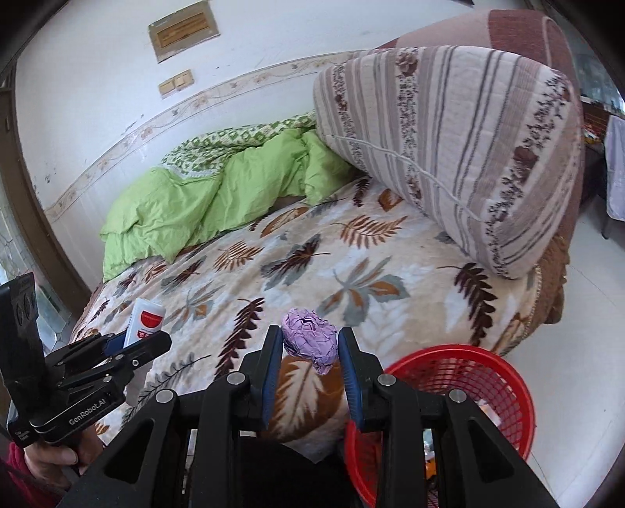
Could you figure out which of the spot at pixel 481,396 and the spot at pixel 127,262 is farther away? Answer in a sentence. Checking the spot at pixel 481,396 against the spot at pixel 127,262, the farther from the camera turns out to be the spot at pixel 127,262.
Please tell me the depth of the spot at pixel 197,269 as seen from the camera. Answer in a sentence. The camera is separated from the spot at pixel 197,269 by 24.7 inches.
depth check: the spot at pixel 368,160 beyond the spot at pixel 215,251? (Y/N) N
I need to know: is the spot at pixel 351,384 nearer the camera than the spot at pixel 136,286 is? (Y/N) Y
